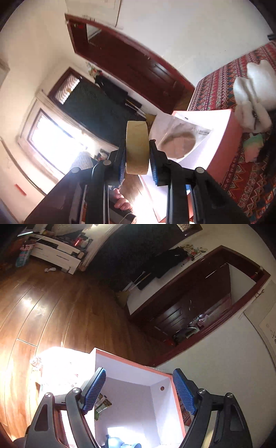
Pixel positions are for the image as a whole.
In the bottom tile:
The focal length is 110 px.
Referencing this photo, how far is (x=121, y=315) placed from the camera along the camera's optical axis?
5.131 ft

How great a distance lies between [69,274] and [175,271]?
1549 millimetres

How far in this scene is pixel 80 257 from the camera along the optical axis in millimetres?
1017

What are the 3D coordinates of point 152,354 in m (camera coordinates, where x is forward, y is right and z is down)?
(1.578, 0.226, 0.209)

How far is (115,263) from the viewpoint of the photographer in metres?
1.482

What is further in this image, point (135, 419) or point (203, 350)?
point (203, 350)

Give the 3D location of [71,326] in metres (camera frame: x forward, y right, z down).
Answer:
(0.803, -0.575, -0.124)

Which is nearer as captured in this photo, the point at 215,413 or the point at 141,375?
the point at 141,375

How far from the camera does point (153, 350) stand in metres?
1.660

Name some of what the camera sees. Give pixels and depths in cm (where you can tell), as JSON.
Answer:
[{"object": "pink-rimmed box", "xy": [129, 372], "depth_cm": 30.9}, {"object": "blue doll", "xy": [117, 443]}, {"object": "floor", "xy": [52, 306], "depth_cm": 70.7}, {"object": "green-and-white packet", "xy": [102, 405], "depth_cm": 23.4}]

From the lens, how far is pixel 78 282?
1.203 m

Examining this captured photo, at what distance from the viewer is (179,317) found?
1716 mm

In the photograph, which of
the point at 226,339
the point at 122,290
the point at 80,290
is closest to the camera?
the point at 226,339

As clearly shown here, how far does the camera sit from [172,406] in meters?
0.325

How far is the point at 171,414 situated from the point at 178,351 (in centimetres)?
64.4

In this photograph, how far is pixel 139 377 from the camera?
349mm

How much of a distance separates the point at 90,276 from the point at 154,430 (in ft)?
7.100

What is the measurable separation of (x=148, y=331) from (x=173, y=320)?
471 mm
